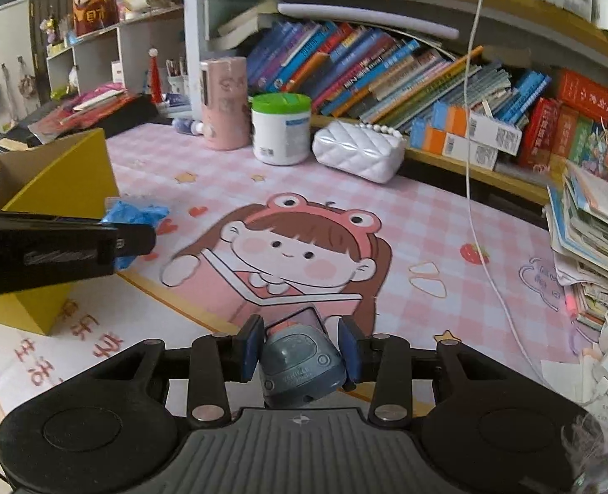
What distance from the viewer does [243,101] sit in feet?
1.618

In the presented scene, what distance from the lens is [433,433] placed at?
0.048m

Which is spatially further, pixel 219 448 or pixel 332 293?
pixel 332 293

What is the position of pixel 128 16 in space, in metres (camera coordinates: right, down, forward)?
(-0.510, -0.675, 0.610)

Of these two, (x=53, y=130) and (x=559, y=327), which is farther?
(x=53, y=130)

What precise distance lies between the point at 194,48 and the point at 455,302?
0.637 meters

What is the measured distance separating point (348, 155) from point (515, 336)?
31.8 cm

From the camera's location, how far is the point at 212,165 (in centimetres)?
47.4

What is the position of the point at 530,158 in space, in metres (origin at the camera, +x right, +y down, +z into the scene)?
(0.387, -0.150, 0.412)

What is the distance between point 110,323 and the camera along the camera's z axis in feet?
0.763

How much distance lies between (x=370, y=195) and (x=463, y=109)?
206 mm

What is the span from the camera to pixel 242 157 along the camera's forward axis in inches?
19.66

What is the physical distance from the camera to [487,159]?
0.418m

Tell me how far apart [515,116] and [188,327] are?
54.8cm

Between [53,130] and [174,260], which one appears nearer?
[174,260]

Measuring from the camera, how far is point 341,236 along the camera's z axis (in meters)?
0.342

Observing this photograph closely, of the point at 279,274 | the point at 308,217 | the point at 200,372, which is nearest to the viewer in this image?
the point at 200,372

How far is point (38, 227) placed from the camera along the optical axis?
0.072 meters

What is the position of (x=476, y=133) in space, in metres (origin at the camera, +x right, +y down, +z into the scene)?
(0.265, -0.174, 0.402)

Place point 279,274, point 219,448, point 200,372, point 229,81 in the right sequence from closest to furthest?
point 219,448 < point 200,372 < point 279,274 < point 229,81

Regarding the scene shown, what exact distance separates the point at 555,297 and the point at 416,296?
188mm

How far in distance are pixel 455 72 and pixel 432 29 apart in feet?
0.263

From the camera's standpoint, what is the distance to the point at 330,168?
473 mm
